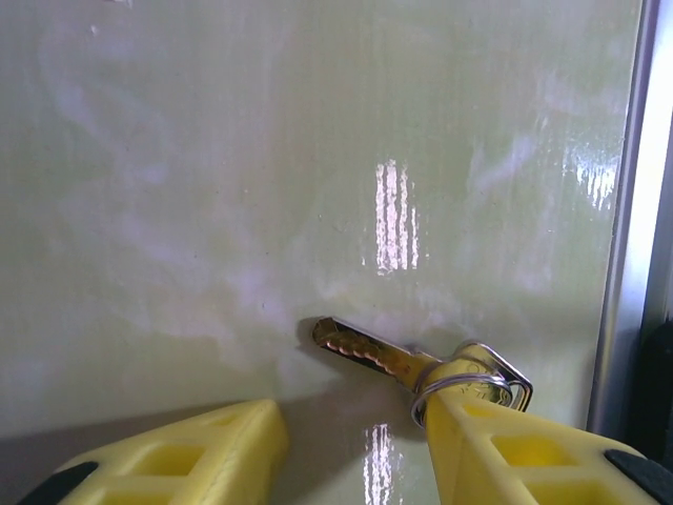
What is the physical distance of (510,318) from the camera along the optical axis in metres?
0.099

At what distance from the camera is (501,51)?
0.088 meters

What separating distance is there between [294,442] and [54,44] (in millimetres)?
91

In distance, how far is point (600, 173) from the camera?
0.322 ft

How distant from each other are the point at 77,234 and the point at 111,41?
3.5cm

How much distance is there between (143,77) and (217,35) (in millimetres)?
16

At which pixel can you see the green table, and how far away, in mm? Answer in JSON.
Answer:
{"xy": [210, 158], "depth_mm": 79}

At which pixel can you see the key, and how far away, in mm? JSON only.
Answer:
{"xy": [363, 350], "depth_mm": 90}

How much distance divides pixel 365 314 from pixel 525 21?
7.3 centimetres

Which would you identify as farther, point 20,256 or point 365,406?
point 365,406

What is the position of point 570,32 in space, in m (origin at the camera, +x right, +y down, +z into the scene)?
(0.052, -0.049, 0.091)

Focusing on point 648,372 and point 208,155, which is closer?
point 208,155

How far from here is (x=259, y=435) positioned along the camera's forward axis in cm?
8.2

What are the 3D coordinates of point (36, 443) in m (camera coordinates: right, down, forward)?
(-0.060, 0.038, 0.080)

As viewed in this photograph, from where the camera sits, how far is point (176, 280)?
8.1 centimetres

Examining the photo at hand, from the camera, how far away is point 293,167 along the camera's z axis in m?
0.082

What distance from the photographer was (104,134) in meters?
0.074

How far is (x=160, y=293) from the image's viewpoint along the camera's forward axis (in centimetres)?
8.1
